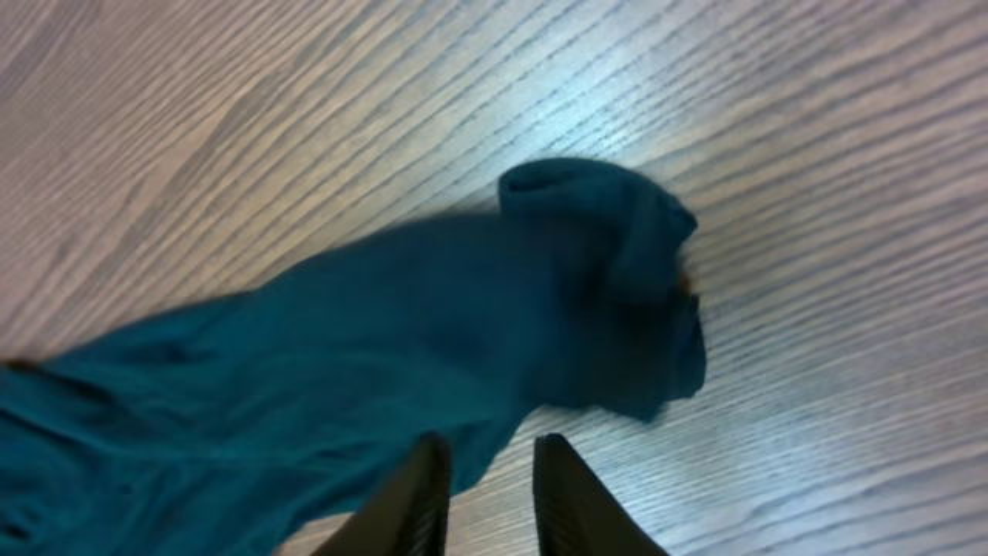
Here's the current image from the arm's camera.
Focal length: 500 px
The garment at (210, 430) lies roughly 26.1 centimeters from the fingertips.
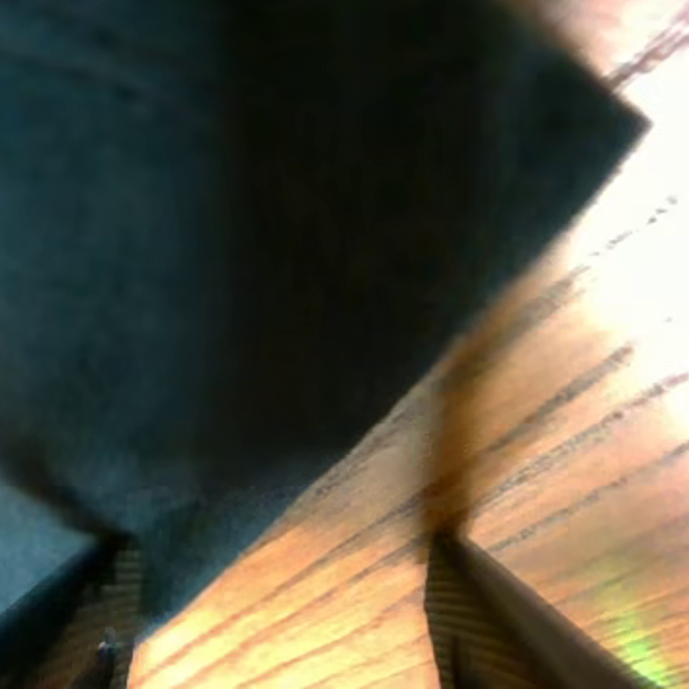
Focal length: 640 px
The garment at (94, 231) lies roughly 5.9 centimeters from the fingertips.
